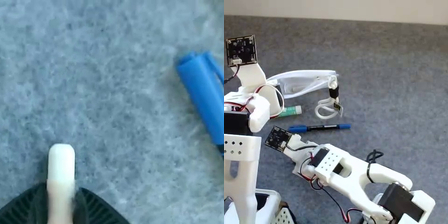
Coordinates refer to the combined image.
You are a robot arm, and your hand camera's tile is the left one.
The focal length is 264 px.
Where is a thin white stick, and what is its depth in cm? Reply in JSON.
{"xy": [60, 162], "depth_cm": 11.2}
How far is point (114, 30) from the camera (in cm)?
11.3
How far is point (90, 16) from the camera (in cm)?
11.2
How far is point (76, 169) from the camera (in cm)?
11.8
